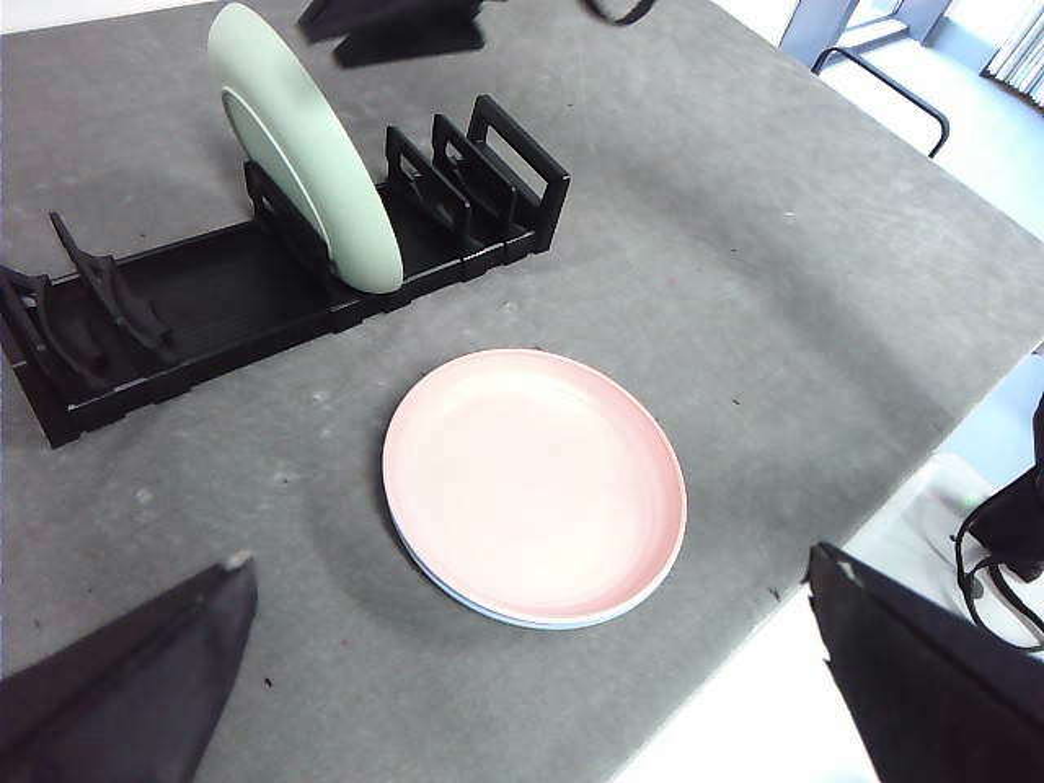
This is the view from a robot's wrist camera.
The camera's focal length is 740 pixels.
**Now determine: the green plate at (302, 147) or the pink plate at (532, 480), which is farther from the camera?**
It's the pink plate.

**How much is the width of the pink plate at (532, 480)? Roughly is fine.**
Just about 20 centimetres.

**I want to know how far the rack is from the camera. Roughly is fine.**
Close to 52 centimetres.

